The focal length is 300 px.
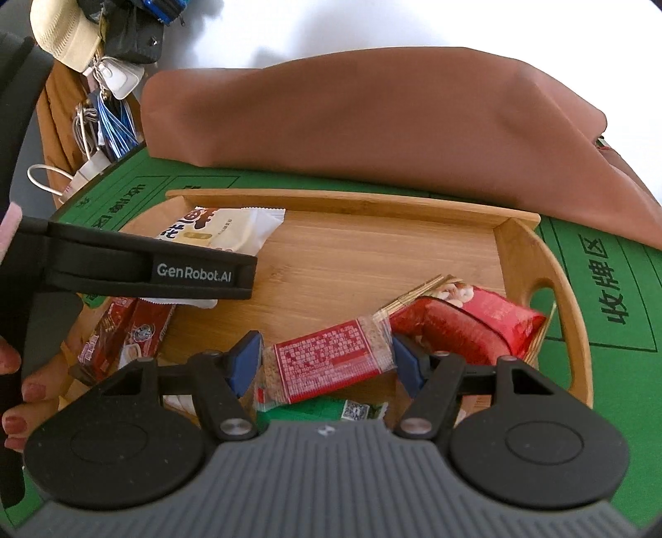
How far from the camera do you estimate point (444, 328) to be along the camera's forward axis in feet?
0.48

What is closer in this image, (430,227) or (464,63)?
(430,227)

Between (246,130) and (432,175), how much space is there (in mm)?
238

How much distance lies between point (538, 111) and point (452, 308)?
300mm

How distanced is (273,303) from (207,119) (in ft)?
1.01

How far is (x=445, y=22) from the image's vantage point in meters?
0.53

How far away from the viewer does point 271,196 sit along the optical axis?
0.28 meters

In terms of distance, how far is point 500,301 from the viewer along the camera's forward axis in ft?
0.48

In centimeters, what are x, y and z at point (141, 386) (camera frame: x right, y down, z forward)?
(-5.0, 3.3, 6.8)

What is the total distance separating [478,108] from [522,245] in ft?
0.66

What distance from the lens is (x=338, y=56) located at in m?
0.32

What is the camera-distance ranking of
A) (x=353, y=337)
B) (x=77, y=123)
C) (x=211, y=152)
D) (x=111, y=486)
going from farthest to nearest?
(x=77, y=123) → (x=211, y=152) → (x=353, y=337) → (x=111, y=486)

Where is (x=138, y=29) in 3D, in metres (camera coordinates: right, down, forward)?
(-0.452, -0.562, 0.475)

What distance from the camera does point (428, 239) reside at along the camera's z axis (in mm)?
237

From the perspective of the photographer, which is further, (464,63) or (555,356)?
(464,63)

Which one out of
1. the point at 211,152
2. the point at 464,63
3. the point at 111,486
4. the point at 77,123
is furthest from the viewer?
the point at 77,123

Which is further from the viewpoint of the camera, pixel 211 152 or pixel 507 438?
pixel 211 152

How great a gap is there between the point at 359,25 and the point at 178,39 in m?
0.59

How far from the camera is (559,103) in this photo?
0.30m

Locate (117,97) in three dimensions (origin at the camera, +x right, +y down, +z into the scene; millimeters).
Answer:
(-528, -418, 564)

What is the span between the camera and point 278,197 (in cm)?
27.8

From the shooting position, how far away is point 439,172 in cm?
29.3

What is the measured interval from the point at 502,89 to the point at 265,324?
380mm
